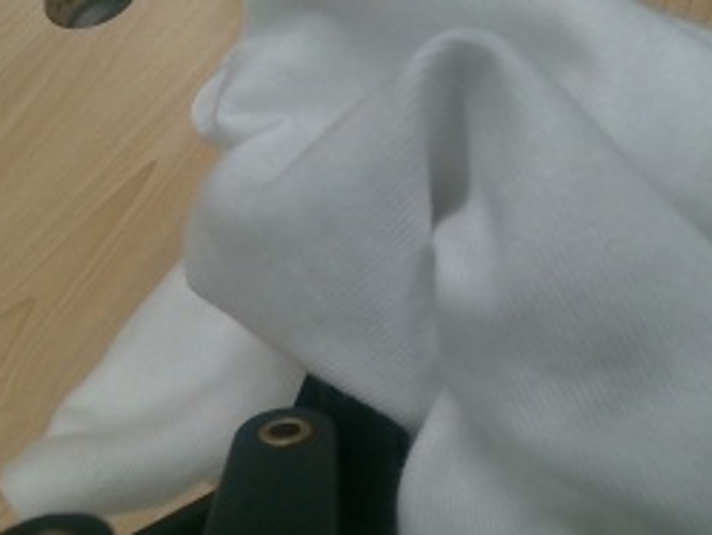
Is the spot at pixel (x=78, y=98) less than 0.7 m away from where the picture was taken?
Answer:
yes
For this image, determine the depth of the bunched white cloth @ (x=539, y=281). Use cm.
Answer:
It's roughly 6.0 cm from the lens.
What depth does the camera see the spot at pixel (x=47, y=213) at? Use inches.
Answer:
Approximately 10.8 in.
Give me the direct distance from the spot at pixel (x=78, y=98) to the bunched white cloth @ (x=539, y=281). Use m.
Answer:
Roughly 0.289 m.
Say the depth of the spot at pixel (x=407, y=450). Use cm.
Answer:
Close to 7.9 cm.
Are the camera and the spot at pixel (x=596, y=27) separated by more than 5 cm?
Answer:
yes
